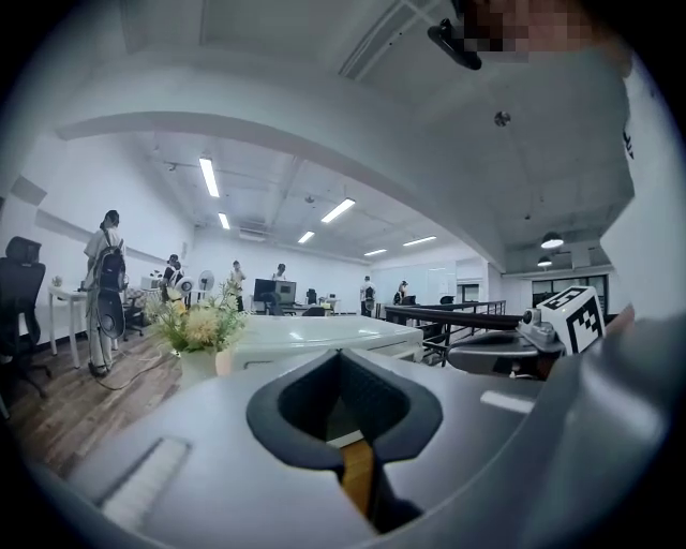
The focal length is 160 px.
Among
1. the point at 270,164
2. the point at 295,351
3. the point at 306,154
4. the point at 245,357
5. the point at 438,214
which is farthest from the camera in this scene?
the point at 270,164

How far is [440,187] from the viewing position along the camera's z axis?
6.179 ft

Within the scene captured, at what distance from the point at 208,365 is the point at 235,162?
3.712m

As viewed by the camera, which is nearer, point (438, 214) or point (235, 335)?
point (235, 335)

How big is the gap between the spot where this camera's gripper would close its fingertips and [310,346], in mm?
146

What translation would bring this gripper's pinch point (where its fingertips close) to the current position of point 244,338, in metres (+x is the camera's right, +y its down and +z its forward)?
(-0.160, 0.054, 0.117)

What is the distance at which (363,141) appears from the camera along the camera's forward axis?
1232 mm

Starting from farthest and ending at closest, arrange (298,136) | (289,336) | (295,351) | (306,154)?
1. (306,154)
2. (298,136)
3. (289,336)
4. (295,351)

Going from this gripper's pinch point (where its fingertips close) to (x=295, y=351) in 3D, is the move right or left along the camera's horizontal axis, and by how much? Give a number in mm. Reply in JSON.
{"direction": "left", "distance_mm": 73}

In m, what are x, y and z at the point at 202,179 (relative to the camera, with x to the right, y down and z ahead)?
(-3.042, -2.046, 2.619)

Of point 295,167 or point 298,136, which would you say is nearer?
point 298,136

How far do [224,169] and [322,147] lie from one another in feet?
9.937

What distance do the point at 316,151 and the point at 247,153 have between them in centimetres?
231.2

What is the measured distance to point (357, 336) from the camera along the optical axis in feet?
0.986

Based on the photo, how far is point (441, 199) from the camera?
187.8 cm

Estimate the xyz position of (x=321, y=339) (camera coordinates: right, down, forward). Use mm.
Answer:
(-32, 117, 266)

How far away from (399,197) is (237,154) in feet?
9.694

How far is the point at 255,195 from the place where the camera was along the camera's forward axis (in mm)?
3734

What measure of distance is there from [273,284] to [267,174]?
236.4 cm

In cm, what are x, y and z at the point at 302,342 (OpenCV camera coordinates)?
(-5.9, 11.4, 24.3)

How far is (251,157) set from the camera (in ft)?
7.936

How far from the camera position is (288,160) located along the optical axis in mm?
2636

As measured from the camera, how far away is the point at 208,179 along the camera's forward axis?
2129mm

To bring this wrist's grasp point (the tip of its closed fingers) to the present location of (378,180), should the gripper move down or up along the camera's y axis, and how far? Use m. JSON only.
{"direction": "up", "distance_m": 0.931}

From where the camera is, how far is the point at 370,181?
56.07 inches

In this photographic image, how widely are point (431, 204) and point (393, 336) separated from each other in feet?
6.513
